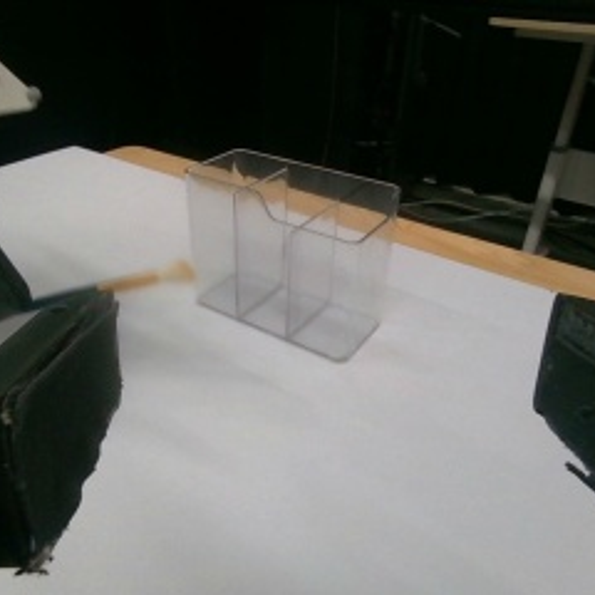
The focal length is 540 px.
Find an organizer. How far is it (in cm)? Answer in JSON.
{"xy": [254, 231], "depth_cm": 33.5}
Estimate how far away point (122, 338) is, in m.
0.365
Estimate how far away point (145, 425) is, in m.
0.297
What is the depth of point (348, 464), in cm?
27.6
